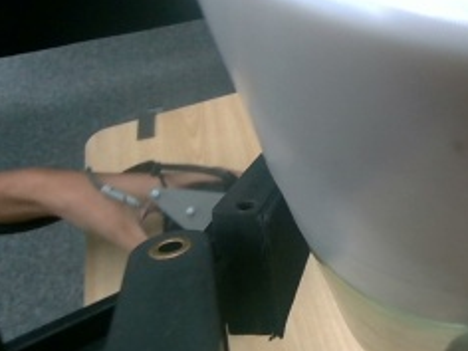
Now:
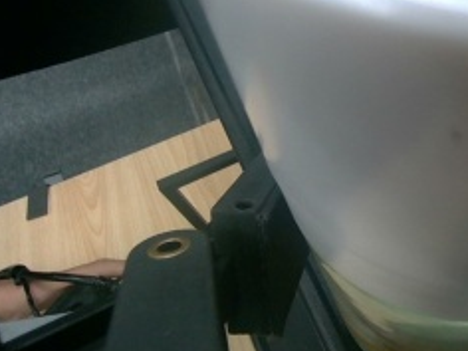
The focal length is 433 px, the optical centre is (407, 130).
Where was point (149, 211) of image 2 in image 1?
[243, 143]
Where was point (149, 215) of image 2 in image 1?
[243, 147]
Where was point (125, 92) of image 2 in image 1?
[186, 65]
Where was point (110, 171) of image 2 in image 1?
[203, 104]
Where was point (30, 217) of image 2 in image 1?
[140, 137]
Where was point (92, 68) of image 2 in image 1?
[157, 41]
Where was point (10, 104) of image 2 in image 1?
[83, 66]
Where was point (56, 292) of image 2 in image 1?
[176, 180]
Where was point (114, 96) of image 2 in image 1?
[175, 68]
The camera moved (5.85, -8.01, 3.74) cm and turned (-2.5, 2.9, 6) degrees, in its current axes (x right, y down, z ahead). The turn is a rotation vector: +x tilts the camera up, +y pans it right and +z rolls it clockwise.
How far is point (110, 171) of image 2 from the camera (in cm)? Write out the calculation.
Match in image 1: (203, 104)
Lens distortion: small
With the camera's turn undone = (203, 104) rotated by (2.5, -2.9, -6) degrees = (172, 107)
Disparity in y = 107 - 171 = -64 px
Pixels from centre = 107 - 130 = -23 px
Depth = (focal length * move down - pixels from centre * move ahead) / disparity = (433 * (-8.01) - (-23) * 3.74) / (-64) = (-3468.33 - (-86.02)) / (-64) = -3382.31 / (-64) = 52.8 cm
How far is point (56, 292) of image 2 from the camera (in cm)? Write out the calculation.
Match in image 1: (176, 180)
Lens distortion: small
With the camera's turn undone = (176, 180) rotated by (2.5, -2.9, -6) degrees = (154, 188)
Disparity in y = 188 - 292 = -104 px
Pixels from centre = 188 - 130 = 58 px
Depth = (focal length * move down - pixels from centre * move ahead) / disparity = (433 * (-8.01) - 58 * 3.74) / (-104) = (-3468.33 - 216.92) / (-104) = -3685.25 / (-104) = 35.4 cm
